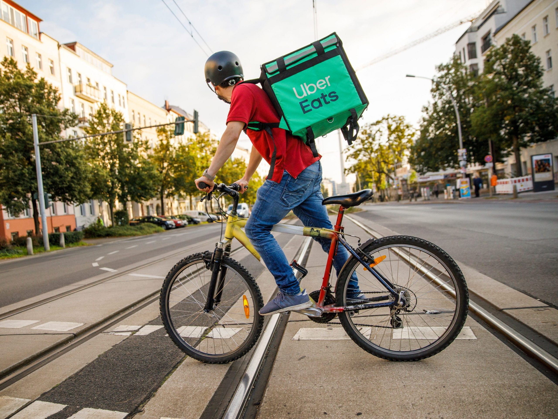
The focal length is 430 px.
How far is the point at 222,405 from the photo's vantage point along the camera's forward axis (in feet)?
7.32

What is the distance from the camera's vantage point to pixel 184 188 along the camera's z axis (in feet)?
142

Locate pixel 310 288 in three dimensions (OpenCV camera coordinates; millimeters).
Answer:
(349, 866, 4691)

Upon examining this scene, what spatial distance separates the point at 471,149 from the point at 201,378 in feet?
147

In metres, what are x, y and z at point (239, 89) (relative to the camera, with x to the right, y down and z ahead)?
(-0.24, -0.73, 2.59)

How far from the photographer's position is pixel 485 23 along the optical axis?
4884 cm

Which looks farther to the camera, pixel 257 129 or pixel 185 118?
pixel 185 118

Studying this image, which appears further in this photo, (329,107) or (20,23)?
(20,23)

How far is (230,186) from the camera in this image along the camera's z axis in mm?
3047

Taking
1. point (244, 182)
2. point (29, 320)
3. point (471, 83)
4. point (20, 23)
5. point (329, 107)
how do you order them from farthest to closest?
1. point (471, 83)
2. point (20, 23)
3. point (29, 320)
4. point (244, 182)
5. point (329, 107)

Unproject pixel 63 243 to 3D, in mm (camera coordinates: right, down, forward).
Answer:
(-10908, 1707, 21625)

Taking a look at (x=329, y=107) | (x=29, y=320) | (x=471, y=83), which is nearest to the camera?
(x=329, y=107)

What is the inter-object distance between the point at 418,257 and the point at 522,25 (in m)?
46.3

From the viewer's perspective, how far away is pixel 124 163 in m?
33.1

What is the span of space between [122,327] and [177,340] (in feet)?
3.87

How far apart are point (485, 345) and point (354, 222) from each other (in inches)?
474

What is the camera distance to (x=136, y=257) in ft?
37.1

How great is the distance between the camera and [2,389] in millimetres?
2633

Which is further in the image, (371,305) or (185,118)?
(185,118)

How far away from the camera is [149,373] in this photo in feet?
8.95

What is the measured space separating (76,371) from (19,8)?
134ft

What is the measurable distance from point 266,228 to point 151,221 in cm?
3756

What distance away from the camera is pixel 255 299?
9.22ft
